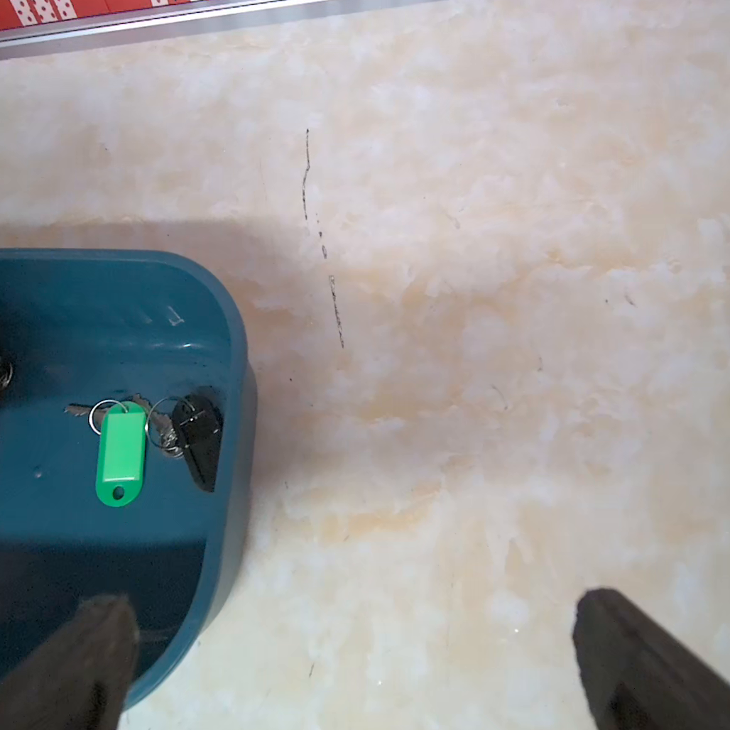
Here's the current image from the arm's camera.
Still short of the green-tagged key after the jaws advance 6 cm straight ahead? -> yes
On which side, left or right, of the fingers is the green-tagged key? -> left
